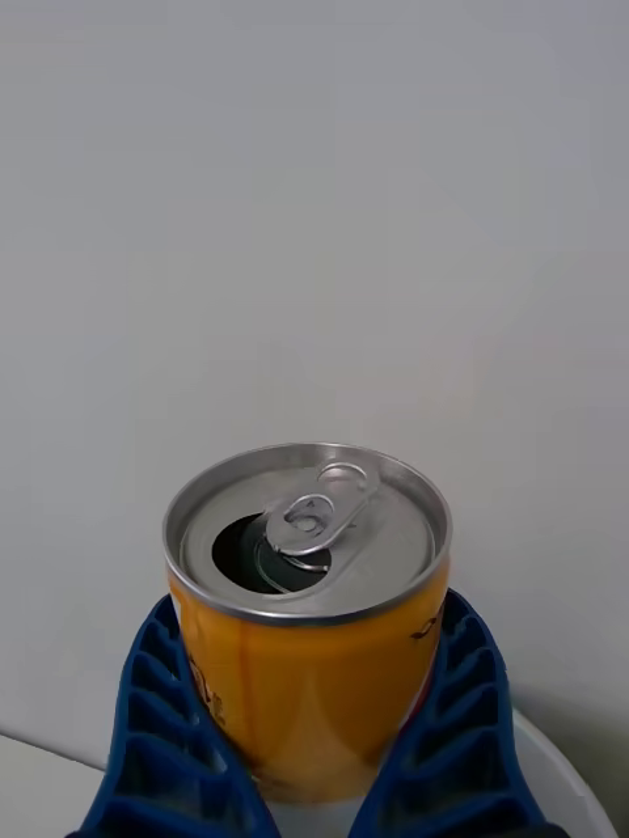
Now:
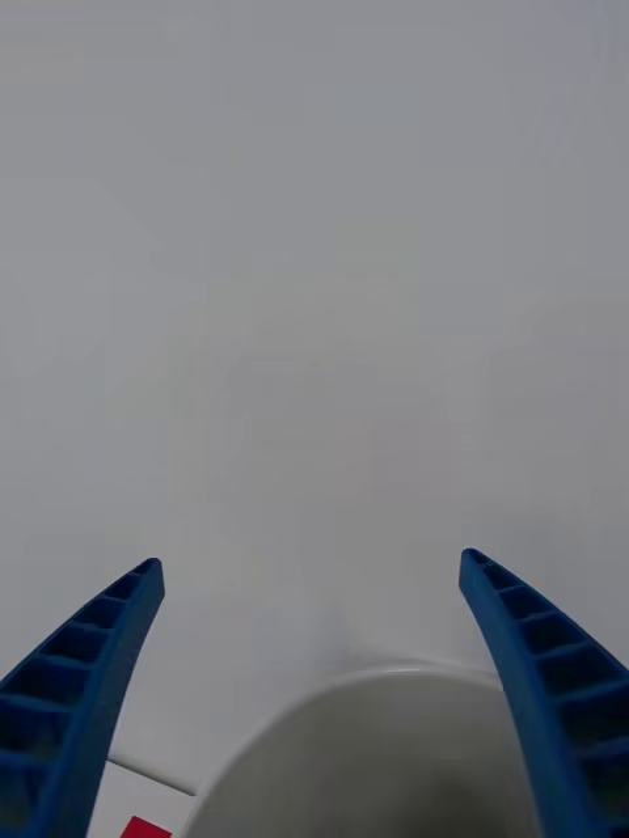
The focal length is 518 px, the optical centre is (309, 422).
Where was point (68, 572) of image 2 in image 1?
[44, 588]
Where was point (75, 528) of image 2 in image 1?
[47, 545]
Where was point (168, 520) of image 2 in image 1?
[133, 535]
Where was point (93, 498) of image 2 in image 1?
[62, 516]
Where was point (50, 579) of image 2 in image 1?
[27, 595]
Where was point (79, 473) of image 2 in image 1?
[47, 493]
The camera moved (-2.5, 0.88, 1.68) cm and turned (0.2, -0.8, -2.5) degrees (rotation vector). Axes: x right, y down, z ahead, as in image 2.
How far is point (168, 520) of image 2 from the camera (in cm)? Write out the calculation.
Match in image 1: (133, 535)
Lens distortion: small
Without the rotation = (133, 535) rotated by (-0.2, 0.8, 2.5) degrees = (136, 529)
Disparity in x = 136 − 168 = -32 px
Pixels from centre = 136 − 309 = -173 px
Depth = (focal length × move right − pixels from centre × move ahead) / disparity = (518 × (-2.5) − (-173) × 1.68) / (-32) = (-1295 − (-290.64)) / (-32) = -1004.36 / (-32) = 31.4 cm
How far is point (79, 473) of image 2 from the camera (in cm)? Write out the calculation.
Match in image 1: (47, 493)
Lens distortion: small
Without the rotation = (47, 493) rotated by (-0.2, 0.8, 2.5) degrees = (53, 483)
Disparity in x = 53 − 79 = -26 px
Pixels from centre = 53 − 309 = -256 px
Depth = (focal length × move right − pixels from centre × move ahead) / disparity = (518 × (-2.5) − (-256) × 1.68) / (-26) = (-1295 − (-430.08)) / (-26) = -864.92 / (-26) = 33.3 cm
